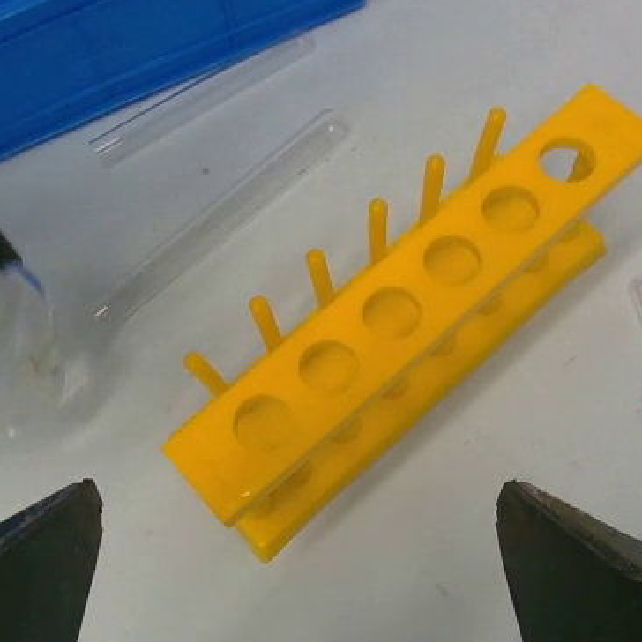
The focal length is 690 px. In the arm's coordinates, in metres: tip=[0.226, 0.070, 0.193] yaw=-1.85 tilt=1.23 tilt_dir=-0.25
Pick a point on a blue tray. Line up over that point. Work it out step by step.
Blue tray: pixel (30, 66)
Spot straight below the gripper: (338, 587)
Gap right in the image ≈ -0.159 m
Gap up in the image ≈ 0.274 m
Image right, in the arm's axes = (cos(yaw), sin(yaw)) = (cos(-1.85), sin(-1.85)) = (-0.276, -0.961)
Image up, in the arm's axes = (-sin(yaw), cos(yaw)) = (0.961, -0.276)
Move = gap right * image right + gap up * image up = -0.159 * (-0.276, -0.961) + 0.274 * (0.961, -0.276) = (0.307, 0.077) m
Goal = tip + move = (0.226, 0.070) + (0.307, 0.077) = (0.533, 0.147) m
Length of the move = sqrt(0.307^2 + 0.077^2) = 0.317 m
Lined up already (within 0.02 m)? 0.317 >= 0.02, so no
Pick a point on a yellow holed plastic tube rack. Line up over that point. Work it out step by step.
Yellow holed plastic tube rack: pixel (284, 436)
Spot straight below the gripper: (338, 587)
Gap right in the image ≈ -0.014 m
Gap up in the image ≈ 0.045 m
Image right, in the arm's axes = (cos(yaw), sin(yaw)) = (cos(-1.85), sin(-1.85)) = (-0.276, -0.961)
Image up, in the arm's axes = (-sin(yaw), cos(yaw)) = (0.961, -0.276)
Move = gap right * image right + gap up * image up = -0.014 * (-0.276, -0.961) + 0.045 * (0.961, -0.276) = (0.047, 0.001) m
Goal = tip + move = (0.226, 0.070) + (0.047, 0.001) = (0.273, 0.071) m
Length of the move = sqrt(0.047^2 + 0.001^2) = 0.047 m
Lined up already (within 0.02 m)? 0.047 >= 0.02, so no
